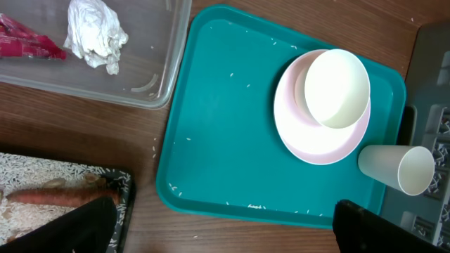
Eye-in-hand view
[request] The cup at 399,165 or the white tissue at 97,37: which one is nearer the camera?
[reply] The white tissue, by the look of it.
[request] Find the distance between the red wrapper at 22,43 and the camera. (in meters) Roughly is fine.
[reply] 0.25 meters, roughly.
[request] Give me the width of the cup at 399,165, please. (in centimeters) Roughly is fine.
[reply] I'd put it at 7 centimeters.
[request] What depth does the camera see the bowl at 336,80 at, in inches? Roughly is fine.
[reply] The bowl at 336,80 sits about 15 inches away.
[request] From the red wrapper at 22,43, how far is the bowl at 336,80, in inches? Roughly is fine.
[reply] Just about 17 inches.
